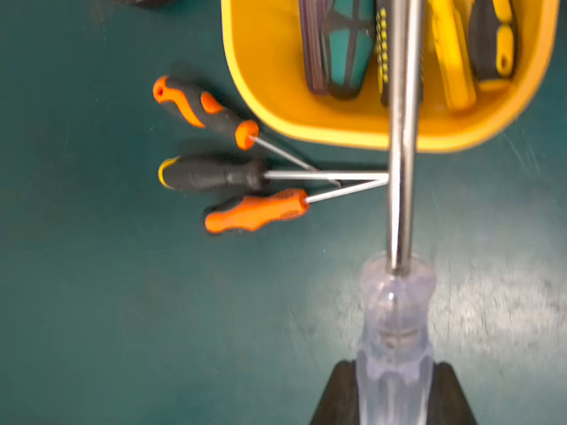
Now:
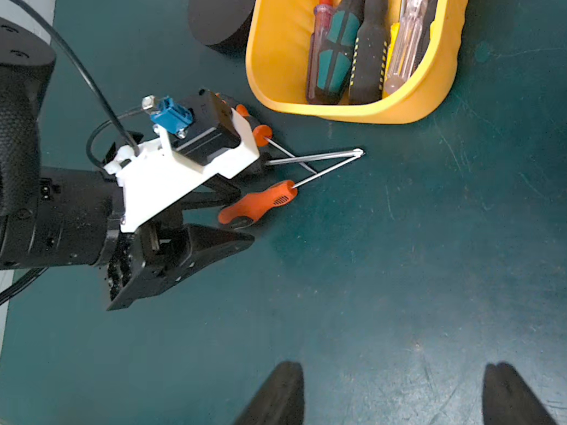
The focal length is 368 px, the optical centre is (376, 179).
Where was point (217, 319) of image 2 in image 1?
[242, 346]
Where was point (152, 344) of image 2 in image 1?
[164, 377]
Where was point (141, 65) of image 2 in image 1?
[13, 26]
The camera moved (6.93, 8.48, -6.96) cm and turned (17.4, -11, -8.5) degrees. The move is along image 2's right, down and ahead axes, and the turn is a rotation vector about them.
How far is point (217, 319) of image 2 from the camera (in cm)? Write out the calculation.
In image 1: (242, 346)
Lens distortion: small, but non-square pixels can throw off triangulation
Depth by eye ~ 34.9 cm
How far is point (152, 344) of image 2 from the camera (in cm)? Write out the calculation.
In image 1: (164, 377)
Lens distortion: small, but non-square pixels can throw off triangulation
Depth by eye ~ 38.5 cm
